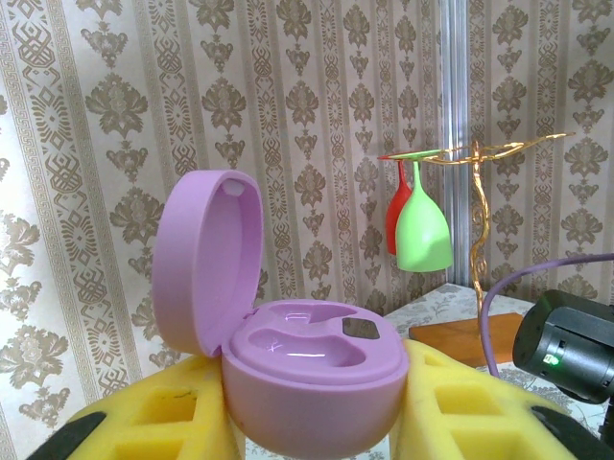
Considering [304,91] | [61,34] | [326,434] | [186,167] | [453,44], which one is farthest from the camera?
[453,44]

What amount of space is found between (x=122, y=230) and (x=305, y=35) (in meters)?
0.417

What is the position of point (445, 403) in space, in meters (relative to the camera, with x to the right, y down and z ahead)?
(0.025, 0.032, 0.069)

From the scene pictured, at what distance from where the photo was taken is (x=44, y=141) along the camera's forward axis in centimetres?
40.7

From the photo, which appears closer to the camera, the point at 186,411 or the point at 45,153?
the point at 186,411

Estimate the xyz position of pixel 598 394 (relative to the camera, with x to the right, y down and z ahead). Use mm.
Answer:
(213, 121, 274)

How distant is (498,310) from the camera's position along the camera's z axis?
2.463ft

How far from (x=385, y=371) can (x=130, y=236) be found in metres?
0.473

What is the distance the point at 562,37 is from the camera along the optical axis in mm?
691

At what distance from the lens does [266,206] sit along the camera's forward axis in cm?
59.5

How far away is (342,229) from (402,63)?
0.369 m

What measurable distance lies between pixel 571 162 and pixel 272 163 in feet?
1.901

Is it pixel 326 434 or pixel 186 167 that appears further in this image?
pixel 186 167

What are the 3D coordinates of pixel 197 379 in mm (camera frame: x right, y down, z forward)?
(-22, 29, 71)

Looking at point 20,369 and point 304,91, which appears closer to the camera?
point 20,369

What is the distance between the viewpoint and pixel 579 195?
2.352 feet

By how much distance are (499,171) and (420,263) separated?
43.1cm

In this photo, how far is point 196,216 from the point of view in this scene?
2.55 inches

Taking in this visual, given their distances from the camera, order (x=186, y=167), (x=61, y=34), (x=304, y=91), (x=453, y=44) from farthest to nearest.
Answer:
(x=453, y=44) → (x=304, y=91) → (x=186, y=167) → (x=61, y=34)

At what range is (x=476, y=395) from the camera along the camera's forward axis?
6.8cm

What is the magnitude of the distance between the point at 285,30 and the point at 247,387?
0.622 meters

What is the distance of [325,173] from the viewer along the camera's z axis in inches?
26.19

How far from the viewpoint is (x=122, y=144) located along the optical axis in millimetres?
456
